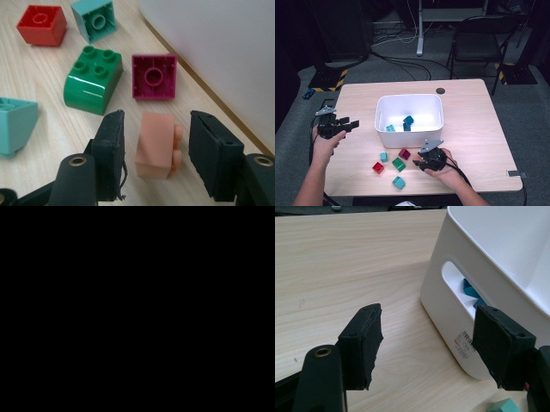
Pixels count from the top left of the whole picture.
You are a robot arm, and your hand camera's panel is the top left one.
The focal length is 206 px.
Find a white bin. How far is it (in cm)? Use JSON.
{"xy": [260, 66], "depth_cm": 10.2}
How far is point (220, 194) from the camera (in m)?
0.075
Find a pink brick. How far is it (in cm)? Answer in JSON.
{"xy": [157, 145], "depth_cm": 11.2}
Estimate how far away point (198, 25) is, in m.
0.130
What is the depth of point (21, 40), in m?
0.200
